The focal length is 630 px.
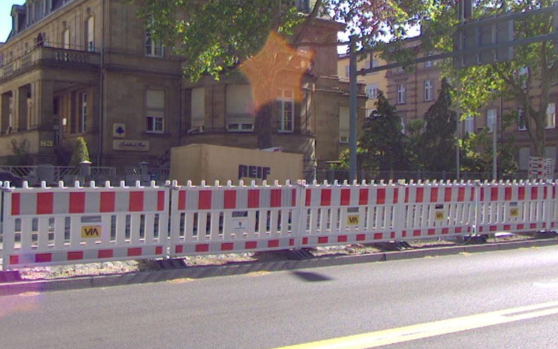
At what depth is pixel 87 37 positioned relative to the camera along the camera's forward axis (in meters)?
34.7

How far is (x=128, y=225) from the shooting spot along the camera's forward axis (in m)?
19.1

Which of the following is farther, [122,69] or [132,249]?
[122,69]

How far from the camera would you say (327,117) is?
139ft

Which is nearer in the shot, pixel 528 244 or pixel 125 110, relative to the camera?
pixel 528 244

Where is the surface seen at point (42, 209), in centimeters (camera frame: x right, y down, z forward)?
(-280, 40, 718)

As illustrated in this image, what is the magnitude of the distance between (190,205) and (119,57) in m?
25.7

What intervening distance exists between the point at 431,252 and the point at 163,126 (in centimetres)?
2507

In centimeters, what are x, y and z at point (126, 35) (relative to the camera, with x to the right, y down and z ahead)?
(-810, -713, 3286)

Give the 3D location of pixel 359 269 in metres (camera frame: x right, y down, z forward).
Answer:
(1.08, 1.27, 9.16)

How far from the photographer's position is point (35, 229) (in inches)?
684

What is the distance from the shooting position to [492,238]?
12.4 metres

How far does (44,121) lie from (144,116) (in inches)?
334

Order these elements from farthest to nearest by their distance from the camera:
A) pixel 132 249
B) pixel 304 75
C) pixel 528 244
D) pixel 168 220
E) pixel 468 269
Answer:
1. pixel 304 75
2. pixel 168 220
3. pixel 528 244
4. pixel 468 269
5. pixel 132 249

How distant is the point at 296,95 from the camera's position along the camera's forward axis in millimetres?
34429

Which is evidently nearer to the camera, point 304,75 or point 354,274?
point 354,274

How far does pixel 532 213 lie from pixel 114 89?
2366 cm

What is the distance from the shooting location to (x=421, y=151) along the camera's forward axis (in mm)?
40646

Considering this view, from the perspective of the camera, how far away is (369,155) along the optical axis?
36.9 m

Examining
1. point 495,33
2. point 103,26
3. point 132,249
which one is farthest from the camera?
point 103,26

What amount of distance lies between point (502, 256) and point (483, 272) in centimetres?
190

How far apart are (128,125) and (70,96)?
495cm

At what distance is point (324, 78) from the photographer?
42109 millimetres
